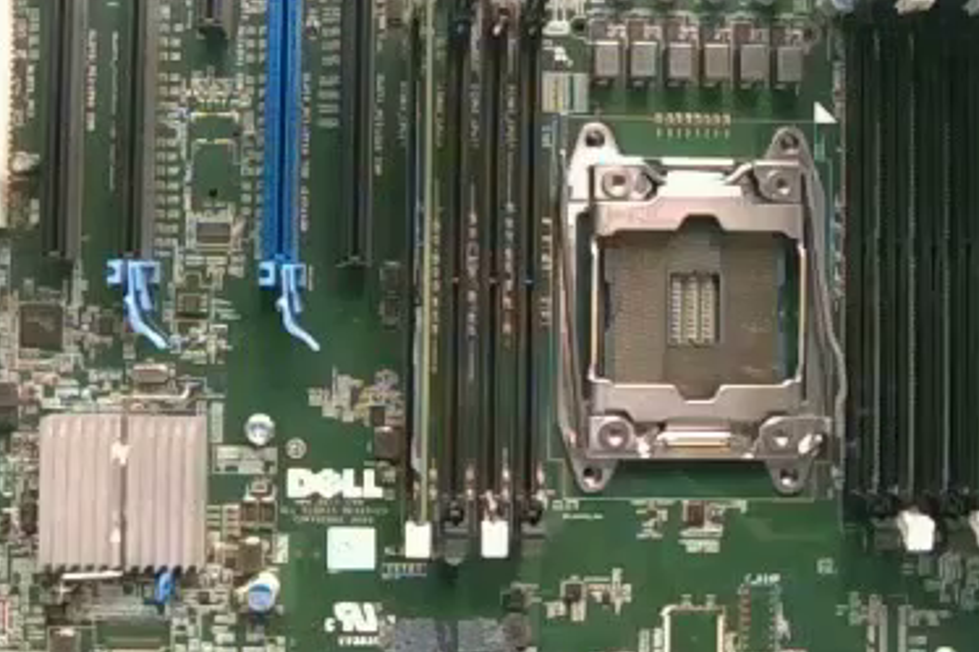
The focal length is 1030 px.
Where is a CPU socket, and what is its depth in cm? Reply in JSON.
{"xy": [700, 354], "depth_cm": 29.3}
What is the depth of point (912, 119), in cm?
29.7
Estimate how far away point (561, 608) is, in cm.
29.2
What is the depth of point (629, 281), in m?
0.29
